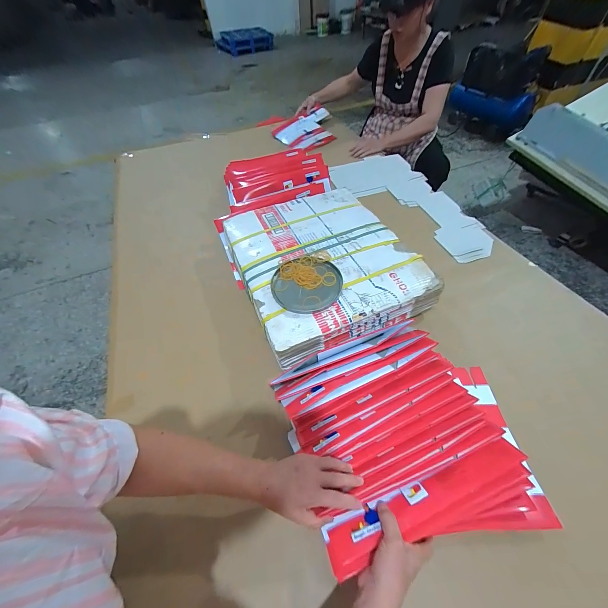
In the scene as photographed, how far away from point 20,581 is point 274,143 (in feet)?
6.350

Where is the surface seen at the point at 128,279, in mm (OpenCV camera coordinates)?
(-711, -98, 1094)

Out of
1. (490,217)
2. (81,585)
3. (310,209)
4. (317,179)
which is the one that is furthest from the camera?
(490,217)

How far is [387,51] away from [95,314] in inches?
80.43

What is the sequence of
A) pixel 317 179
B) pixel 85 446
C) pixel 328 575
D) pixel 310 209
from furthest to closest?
1. pixel 317 179
2. pixel 310 209
3. pixel 328 575
4. pixel 85 446

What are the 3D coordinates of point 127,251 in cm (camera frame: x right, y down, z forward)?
(-74.3, -22.2, 114.0)

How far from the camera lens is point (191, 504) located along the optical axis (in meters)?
0.498

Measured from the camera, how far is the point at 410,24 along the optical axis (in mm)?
1046

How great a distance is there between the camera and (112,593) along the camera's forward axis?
0.808ft

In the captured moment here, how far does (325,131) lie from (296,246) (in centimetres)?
101.9

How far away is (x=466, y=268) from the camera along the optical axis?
838mm

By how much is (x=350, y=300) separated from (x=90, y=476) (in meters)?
0.507

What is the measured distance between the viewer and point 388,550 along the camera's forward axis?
1.205 feet

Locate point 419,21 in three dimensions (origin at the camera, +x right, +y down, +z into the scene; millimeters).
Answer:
(453, -1104, 1056)

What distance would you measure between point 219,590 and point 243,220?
826mm

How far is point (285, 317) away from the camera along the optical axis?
23.81 inches

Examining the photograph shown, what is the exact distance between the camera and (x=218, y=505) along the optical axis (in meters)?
0.499

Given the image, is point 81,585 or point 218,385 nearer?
point 81,585

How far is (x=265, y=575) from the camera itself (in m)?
0.440

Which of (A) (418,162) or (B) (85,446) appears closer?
(B) (85,446)

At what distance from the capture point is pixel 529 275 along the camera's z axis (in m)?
0.788

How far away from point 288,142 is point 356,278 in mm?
1133
